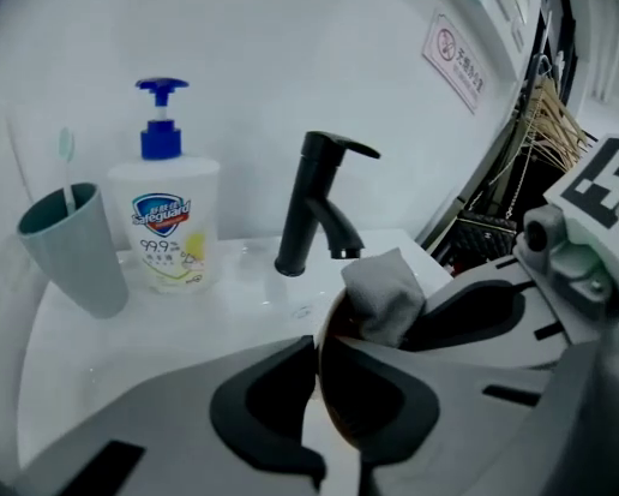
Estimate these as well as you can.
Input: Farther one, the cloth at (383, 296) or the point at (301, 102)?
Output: the point at (301, 102)
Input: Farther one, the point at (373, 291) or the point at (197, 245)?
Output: the point at (197, 245)
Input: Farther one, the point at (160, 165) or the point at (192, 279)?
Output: the point at (192, 279)
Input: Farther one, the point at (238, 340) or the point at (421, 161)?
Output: the point at (421, 161)
